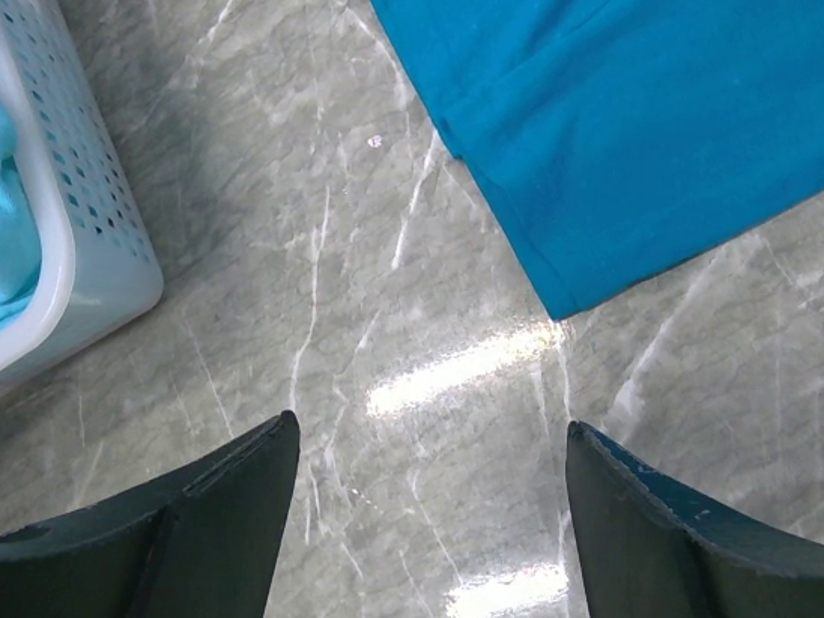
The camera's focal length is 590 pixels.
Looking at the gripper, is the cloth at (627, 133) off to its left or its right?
right
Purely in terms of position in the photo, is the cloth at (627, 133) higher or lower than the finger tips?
higher
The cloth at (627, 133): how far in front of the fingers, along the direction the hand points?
0.169 m
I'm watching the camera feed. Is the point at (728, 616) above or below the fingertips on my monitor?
below
